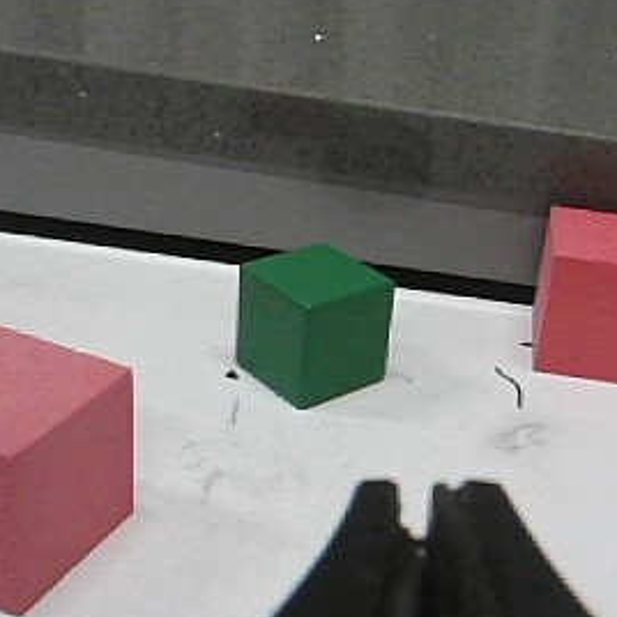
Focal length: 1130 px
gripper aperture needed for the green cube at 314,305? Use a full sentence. Width-wise, the green cube at 314,305 comes in at 2.5 inches.
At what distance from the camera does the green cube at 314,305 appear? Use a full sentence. By my estimate, the green cube at 314,305 is 17.8 inches from the camera.
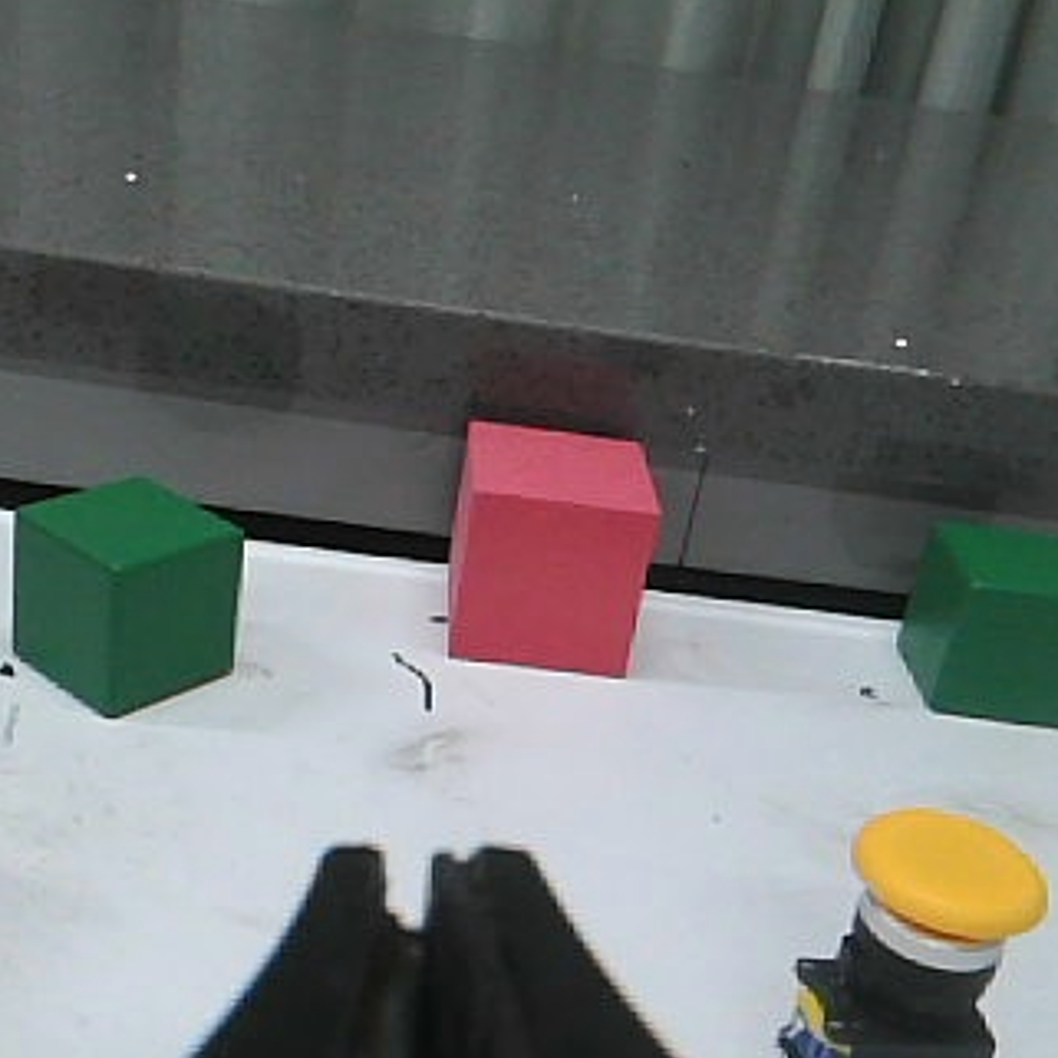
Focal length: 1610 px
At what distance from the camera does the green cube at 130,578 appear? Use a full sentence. By my estimate, the green cube at 130,578 is 17.6 inches from the camera.
